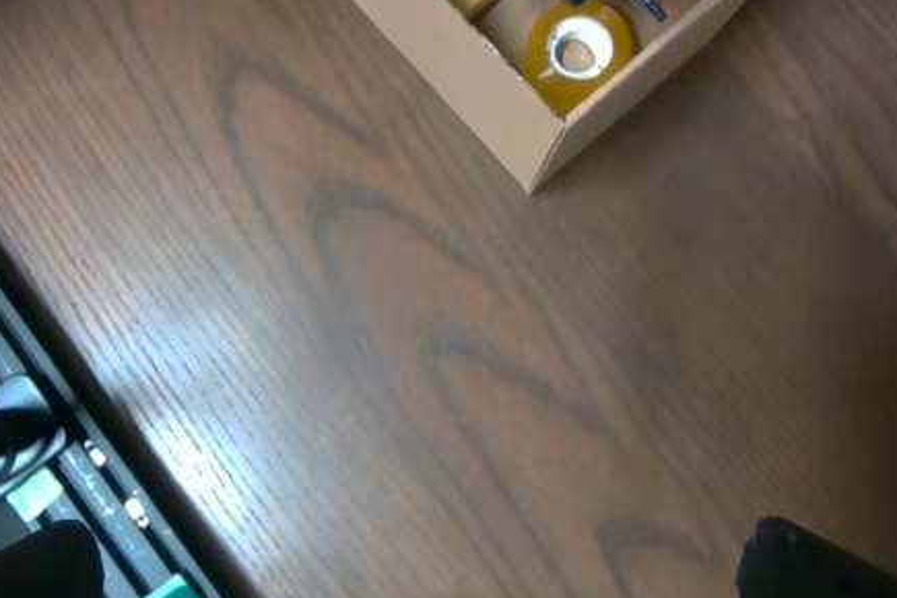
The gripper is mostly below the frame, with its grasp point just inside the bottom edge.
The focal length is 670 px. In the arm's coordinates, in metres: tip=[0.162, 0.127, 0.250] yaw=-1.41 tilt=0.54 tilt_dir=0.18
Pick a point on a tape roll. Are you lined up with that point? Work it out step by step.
Tape roll: pixel (584, 42)
Where the gripper would land: (418, 446)
Offset right in the picture ≈ 0.088 m
Offset up in the picture ≈ 0.215 m
Picture right, in the arm's axes = (cos(yaw), sin(yaw)) = (cos(-1.41), sin(-1.41)) = (0.160, -0.987)
Picture up, in the arm's axes = (-sin(yaw), cos(yaw)) = (0.987, 0.160)
Move = offset right × picture right + offset up × picture up = 0.088 × (0.160, -0.987) + 0.215 × (0.987, 0.160) = (0.226, -0.052) m
Goal = tip + move = (0.162, 0.127) + (0.226, -0.052) = (0.388, 0.075) m
Distance to move = √(0.226² + (-0.052)²) = 0.232 m
Lined up (within 0.02 m)? 0.232 ≥ 0.02, so no
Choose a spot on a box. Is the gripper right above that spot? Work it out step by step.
Box: pixel (533, 137)
Where the gripper would land: (418, 446)
Offset right in the picture ≈ 0.051 m
Offset up in the picture ≈ 0.139 m
Picture right, in the arm's axes = (cos(yaw), sin(yaw)) = (cos(-1.41), sin(-1.41)) = (0.160, -0.987)
Picture up, in the arm's axes = (-sin(yaw), cos(yaw)) = (0.987, 0.160)
Move = offset right × picture right + offset up × picture up = 0.051 × (0.160, -0.987) + 0.139 × (0.987, 0.160) = (0.145, -0.028) m
Goal = tip + move = (0.162, 0.127) + (0.145, -0.028) = (0.307, 0.099) m
Distance to move = √(0.145² + (-0.028)²) = 0.148 m
Lined up (within 0.02 m)? 0.148 ≥ 0.02, so no
